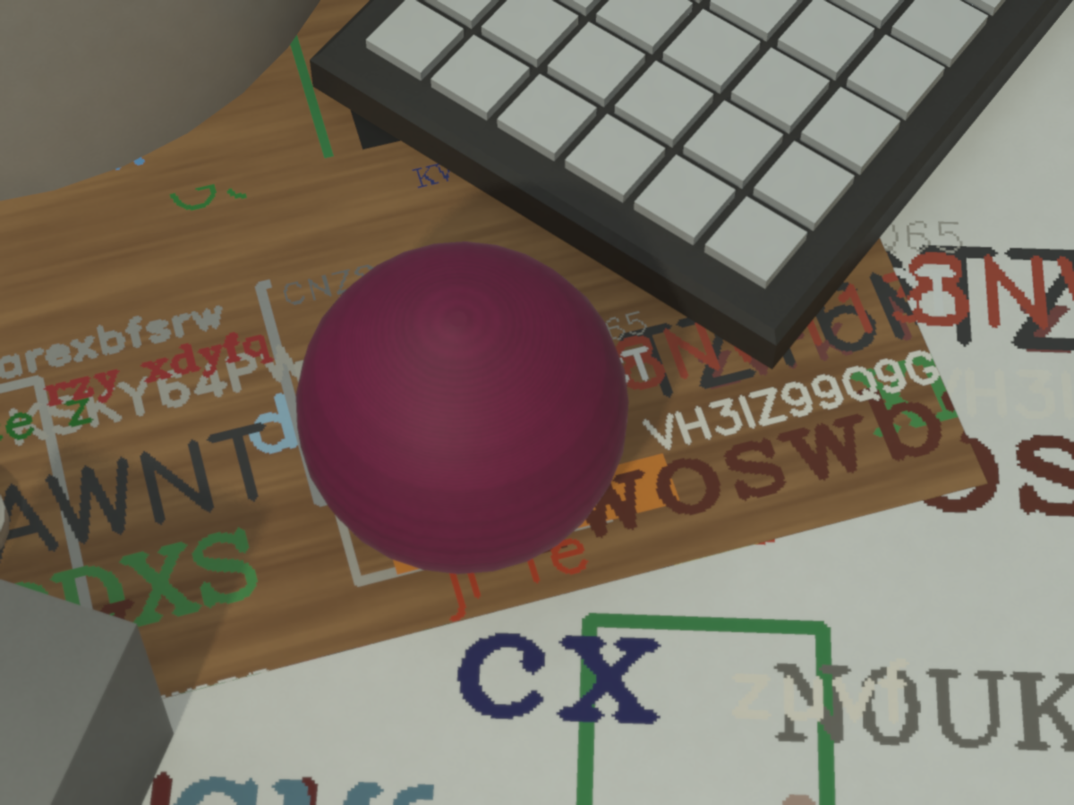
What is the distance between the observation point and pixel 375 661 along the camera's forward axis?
1.589 ft

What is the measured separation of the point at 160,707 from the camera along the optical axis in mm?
461

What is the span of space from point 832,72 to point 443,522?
6.24 inches

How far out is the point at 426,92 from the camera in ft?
1.773

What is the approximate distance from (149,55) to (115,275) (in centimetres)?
5.0

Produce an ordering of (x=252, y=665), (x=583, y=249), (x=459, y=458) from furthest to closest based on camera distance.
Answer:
(x=583, y=249) → (x=252, y=665) → (x=459, y=458)

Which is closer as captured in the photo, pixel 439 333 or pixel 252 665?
pixel 439 333

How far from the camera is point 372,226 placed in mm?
539

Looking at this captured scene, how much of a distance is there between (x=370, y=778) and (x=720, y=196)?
0.150m

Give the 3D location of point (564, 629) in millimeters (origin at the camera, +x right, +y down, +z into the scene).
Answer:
(6, 47, 488)

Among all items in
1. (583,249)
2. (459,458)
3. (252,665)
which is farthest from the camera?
(583,249)

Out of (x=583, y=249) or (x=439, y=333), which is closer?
(x=439, y=333)

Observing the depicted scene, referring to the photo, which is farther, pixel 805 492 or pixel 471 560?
pixel 805 492

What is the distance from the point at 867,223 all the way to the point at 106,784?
206 mm

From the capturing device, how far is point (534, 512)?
1.487ft

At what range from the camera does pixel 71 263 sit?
0.533 metres

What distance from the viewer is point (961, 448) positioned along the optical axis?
0.510 metres

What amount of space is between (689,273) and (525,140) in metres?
0.050

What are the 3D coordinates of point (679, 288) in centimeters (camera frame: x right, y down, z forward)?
(3.1, -2.5, 51.7)

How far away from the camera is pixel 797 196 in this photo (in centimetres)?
52.2

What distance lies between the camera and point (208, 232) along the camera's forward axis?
1.764 feet

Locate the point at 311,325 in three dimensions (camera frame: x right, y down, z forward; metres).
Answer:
(-0.050, -0.017, 0.525)

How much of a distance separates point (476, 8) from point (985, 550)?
172 mm
